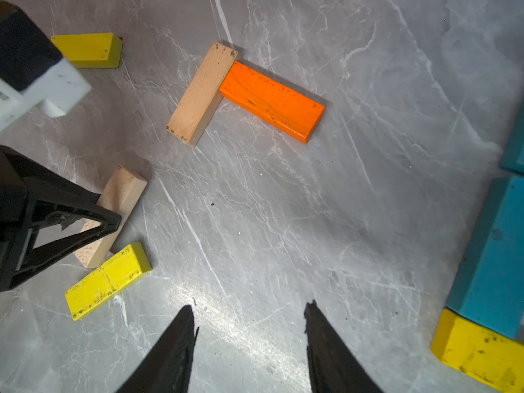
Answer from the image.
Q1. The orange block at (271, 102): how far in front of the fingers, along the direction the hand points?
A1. 13.7 cm.

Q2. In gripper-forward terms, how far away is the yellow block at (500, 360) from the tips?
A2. 1.6 cm.

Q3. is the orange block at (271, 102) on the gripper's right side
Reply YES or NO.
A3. YES.

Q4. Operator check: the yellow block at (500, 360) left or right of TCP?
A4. Right.

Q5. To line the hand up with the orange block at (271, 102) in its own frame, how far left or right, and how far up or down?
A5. Right by 1.6 cm / up by 6.8 cm.

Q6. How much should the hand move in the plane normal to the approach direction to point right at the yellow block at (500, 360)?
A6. Right by 15.1 cm / down by 5.7 cm.

